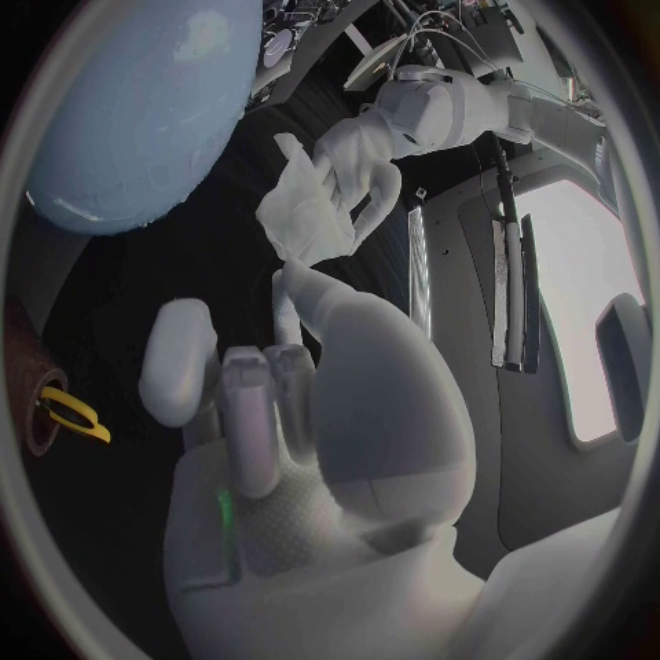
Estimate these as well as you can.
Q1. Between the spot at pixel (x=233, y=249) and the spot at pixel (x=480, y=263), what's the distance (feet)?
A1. 6.7 feet.

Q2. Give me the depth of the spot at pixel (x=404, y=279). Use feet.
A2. 6.2 feet.

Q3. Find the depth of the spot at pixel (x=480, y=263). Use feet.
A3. 4.6 feet.

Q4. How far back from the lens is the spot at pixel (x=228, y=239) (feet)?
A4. 1.9 feet.

